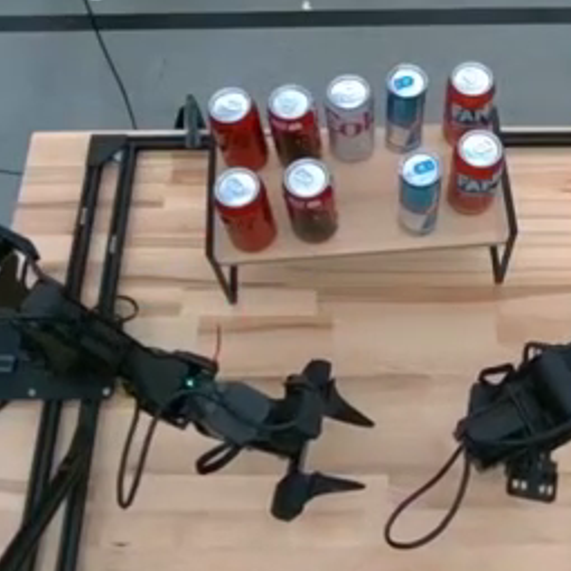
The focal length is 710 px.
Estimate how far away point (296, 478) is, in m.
0.798
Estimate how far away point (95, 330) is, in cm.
72.1
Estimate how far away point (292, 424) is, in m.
0.784
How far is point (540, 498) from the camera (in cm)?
79.1
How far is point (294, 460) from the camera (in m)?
0.832
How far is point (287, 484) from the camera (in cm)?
79.5
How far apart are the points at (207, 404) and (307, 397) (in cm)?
11.4
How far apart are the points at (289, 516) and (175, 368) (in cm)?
20.9
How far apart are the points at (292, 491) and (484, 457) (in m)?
0.225
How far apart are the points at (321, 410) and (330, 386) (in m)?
0.085
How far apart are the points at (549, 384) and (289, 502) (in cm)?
32.0
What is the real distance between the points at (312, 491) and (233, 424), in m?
0.132
